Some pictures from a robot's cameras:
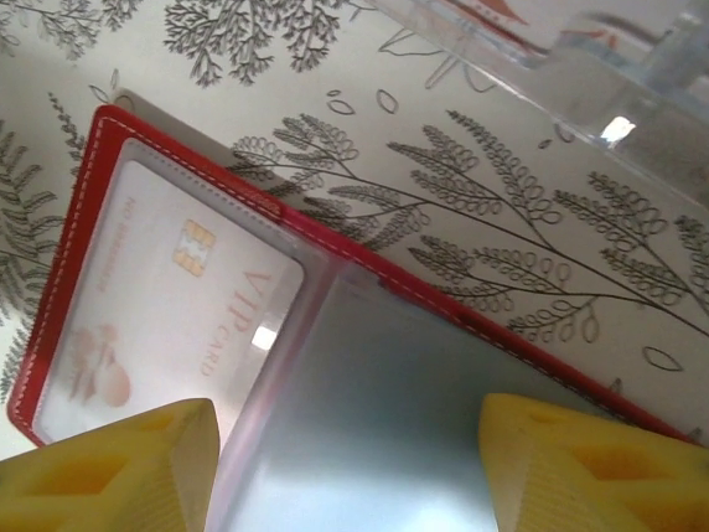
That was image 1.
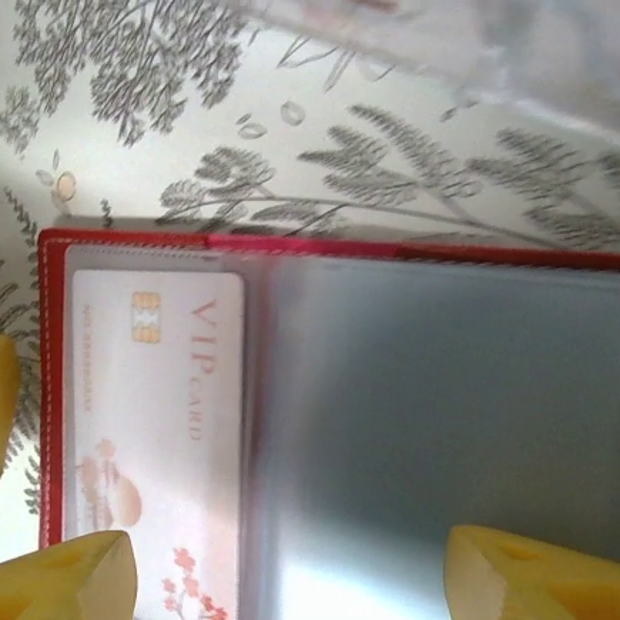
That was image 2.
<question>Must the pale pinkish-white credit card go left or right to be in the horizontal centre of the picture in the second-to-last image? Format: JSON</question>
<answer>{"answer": "right"}</answer>
